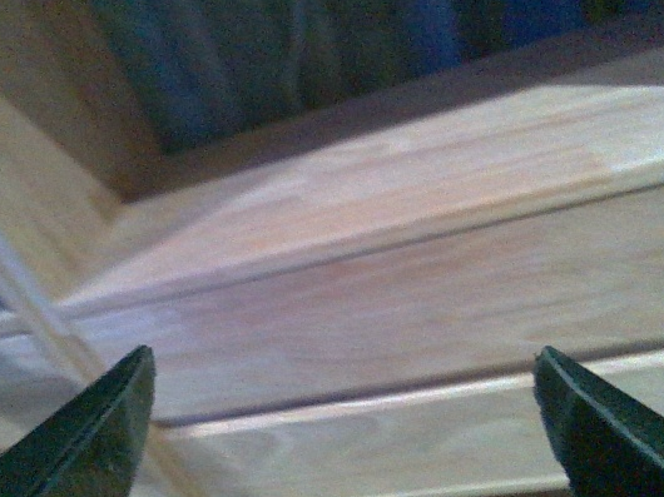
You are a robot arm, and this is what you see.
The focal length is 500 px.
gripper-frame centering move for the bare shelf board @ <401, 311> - 7 centimeters to the right, 15 centimeters down
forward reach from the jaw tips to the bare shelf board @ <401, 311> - 22 centimeters
